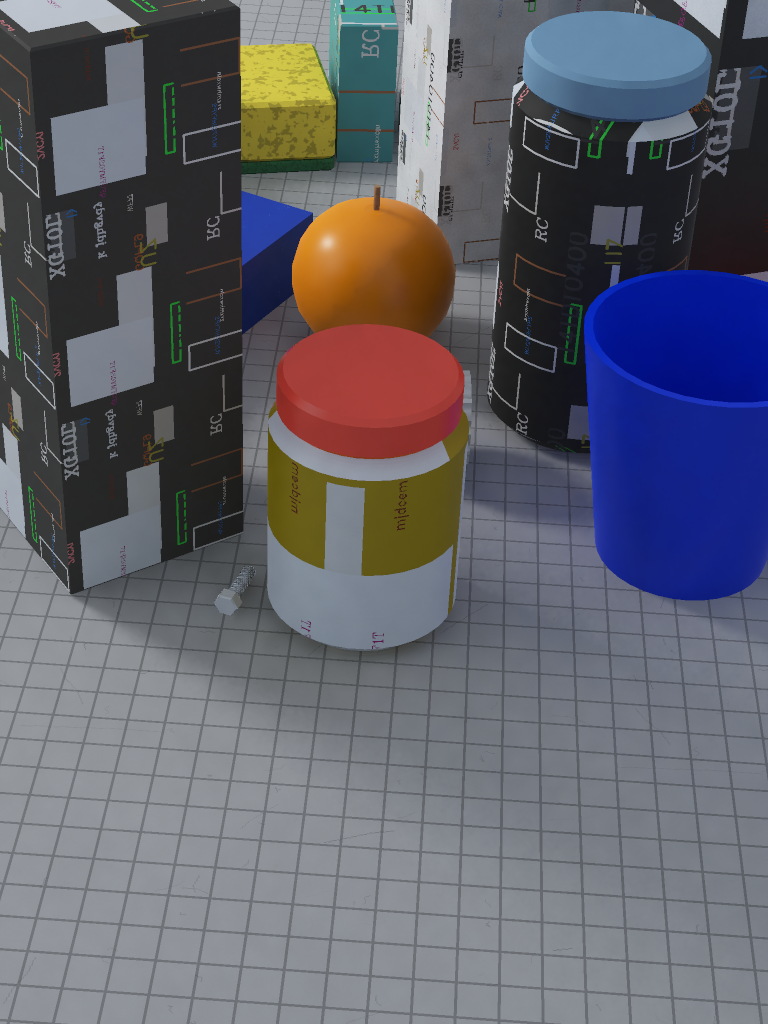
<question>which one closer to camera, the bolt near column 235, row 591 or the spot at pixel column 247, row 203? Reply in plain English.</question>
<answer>The bolt near column 235, row 591 sits closer.</answer>
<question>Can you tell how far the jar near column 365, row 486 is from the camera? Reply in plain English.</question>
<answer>About 23.0 inches from the camera.</answer>
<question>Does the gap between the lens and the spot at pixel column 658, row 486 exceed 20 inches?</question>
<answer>Yes.</answer>
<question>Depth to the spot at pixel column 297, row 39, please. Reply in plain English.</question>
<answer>Roughly 41.0 inches.</answer>
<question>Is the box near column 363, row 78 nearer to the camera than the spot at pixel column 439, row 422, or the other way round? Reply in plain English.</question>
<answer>I'd say the spot at pixel column 439, row 422.</answer>
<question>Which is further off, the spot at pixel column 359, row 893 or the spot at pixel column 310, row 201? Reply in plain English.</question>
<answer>the spot at pixel column 310, row 201</answer>
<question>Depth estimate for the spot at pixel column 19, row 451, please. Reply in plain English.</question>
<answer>Roughly 25.5 inches from the viewpoint.</answer>
